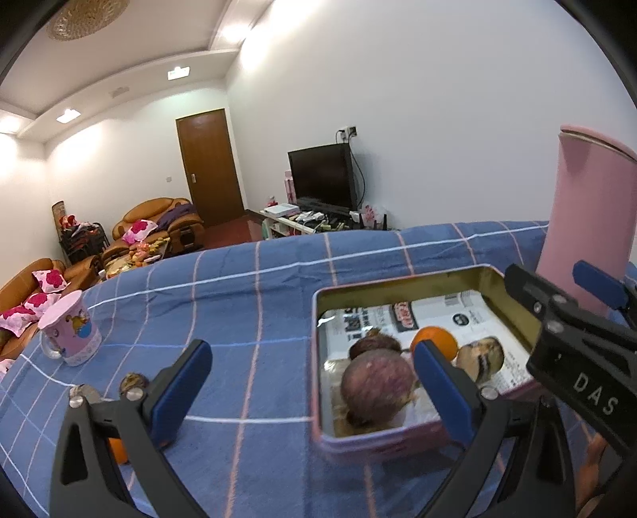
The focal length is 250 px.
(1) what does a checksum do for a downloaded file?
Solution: It lets you check that the file wasn't corrupted or changed.
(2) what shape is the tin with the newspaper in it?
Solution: It's a rectangle with rounded corners.
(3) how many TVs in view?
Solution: just one
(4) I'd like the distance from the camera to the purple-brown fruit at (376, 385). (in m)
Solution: About 0.129 metres
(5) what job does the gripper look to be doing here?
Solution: sorting or picking up produce
